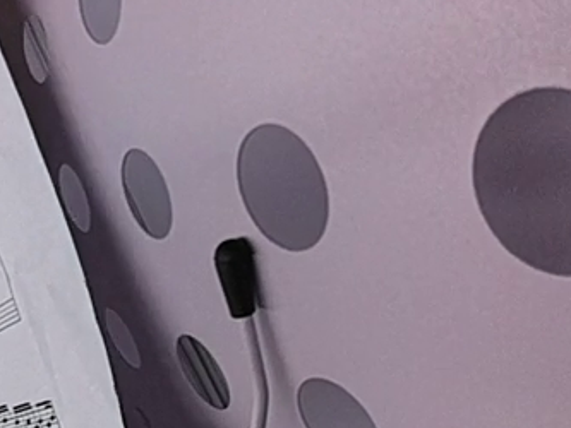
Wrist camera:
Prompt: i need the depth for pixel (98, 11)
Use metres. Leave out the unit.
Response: 0.116

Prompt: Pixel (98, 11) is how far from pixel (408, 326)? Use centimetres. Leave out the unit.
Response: 9.0

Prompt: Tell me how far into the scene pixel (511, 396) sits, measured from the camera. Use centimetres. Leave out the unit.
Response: 7.1

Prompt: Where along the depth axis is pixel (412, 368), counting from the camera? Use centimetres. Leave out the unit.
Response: 8.3

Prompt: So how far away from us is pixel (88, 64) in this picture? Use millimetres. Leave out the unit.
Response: 127

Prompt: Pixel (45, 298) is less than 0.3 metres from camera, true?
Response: Yes

